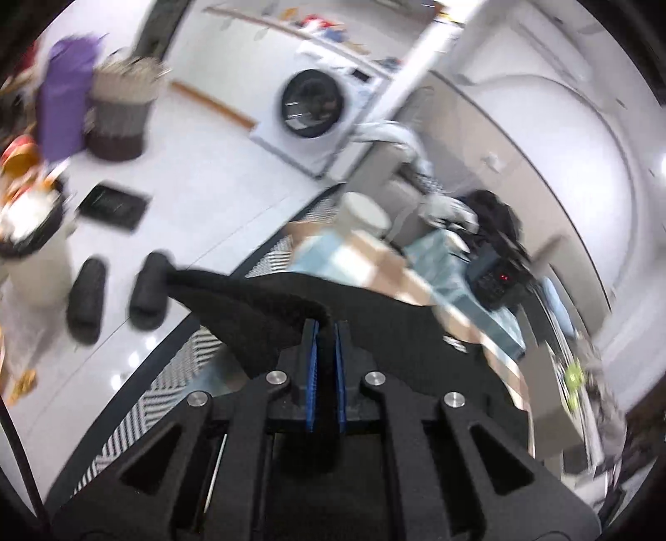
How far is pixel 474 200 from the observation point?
6.419ft

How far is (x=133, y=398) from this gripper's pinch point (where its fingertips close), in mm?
700

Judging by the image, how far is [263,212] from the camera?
1.38m

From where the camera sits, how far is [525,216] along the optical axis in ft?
7.48

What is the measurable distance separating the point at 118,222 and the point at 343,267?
93.8 centimetres

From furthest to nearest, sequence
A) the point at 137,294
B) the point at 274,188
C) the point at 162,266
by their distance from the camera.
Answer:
the point at 274,188
the point at 162,266
the point at 137,294

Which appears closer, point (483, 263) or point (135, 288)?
point (135, 288)

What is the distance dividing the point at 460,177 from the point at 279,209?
5.893 feet

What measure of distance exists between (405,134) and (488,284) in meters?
1.04

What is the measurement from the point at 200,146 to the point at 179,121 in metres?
0.44

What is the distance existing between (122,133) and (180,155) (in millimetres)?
480

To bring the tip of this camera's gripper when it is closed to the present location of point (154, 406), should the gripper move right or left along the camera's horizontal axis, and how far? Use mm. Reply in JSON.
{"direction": "left", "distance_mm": 451}

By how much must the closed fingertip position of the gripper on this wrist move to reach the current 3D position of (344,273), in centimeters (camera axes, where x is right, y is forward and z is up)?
(3.3, 30.9, 2.4)

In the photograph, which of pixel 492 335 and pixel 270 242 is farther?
pixel 270 242

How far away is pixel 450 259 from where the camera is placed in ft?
3.79

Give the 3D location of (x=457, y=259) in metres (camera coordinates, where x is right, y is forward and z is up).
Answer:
(0.671, 1.194, 0.038)

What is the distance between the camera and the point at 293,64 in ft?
5.04

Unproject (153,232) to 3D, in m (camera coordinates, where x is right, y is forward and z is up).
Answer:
(-0.703, 0.886, 0.138)

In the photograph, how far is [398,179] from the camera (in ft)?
5.32

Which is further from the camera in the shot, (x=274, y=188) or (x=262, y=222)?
(x=274, y=188)

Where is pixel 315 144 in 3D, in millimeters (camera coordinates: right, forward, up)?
(-74, 1792, 919)

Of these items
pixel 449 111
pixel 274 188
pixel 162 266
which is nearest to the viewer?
pixel 162 266

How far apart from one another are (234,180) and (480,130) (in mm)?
2336

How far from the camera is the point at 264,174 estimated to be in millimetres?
1655

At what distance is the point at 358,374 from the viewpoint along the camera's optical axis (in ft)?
0.26

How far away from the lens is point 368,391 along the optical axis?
0.07 m

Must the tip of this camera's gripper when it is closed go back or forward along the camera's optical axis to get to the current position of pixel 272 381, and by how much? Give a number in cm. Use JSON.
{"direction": "back", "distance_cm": 5.8}
